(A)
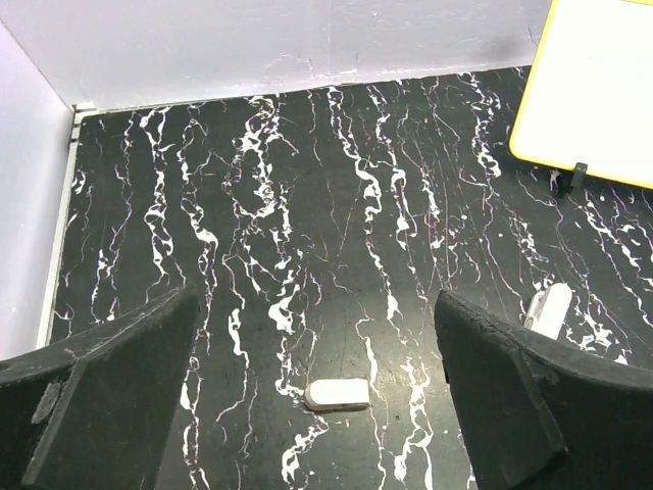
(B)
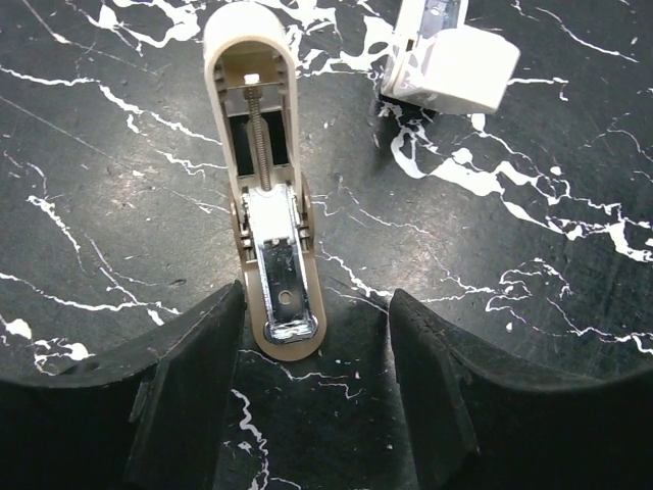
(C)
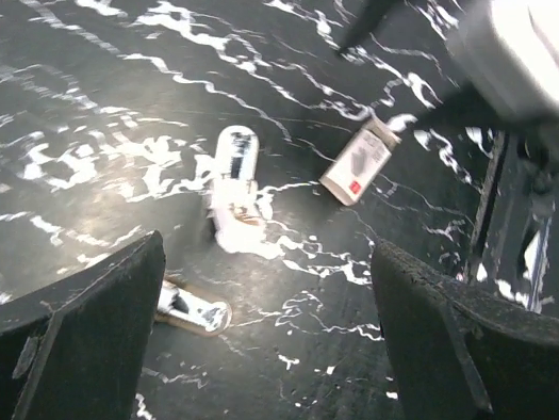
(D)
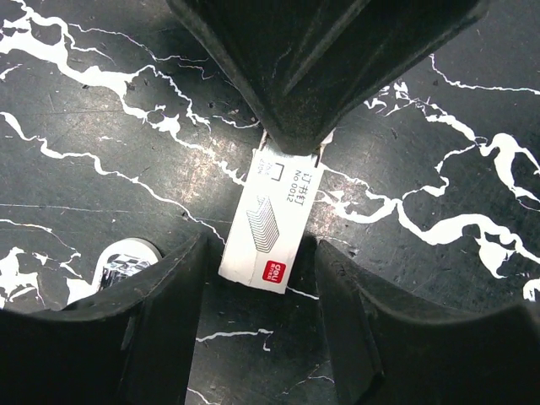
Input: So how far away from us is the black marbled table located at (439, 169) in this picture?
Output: 6.1 inches
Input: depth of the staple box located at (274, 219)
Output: 5.3 inches
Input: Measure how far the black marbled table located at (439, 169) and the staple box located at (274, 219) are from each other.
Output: 3.3 inches
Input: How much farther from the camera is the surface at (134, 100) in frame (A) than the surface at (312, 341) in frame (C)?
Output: 11.2 inches
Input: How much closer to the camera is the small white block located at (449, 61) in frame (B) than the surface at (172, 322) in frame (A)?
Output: 1.0 inches
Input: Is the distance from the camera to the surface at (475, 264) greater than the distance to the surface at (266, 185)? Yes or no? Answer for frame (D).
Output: yes
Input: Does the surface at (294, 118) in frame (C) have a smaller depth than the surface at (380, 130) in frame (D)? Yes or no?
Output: no
